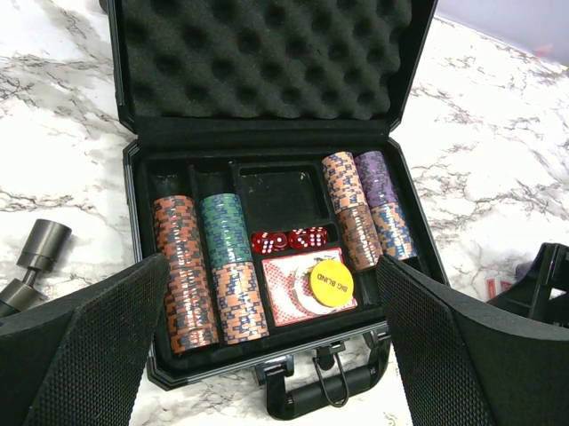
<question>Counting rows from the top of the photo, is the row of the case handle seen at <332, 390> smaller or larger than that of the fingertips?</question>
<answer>larger</answer>
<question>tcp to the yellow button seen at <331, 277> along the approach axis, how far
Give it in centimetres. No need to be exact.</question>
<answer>10 centimetres</answer>
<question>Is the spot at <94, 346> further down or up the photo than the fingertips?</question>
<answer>down</answer>
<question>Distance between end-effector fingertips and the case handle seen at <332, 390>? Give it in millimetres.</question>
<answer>241 millimetres</answer>
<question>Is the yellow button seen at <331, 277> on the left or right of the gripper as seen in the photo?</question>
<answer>right</answer>
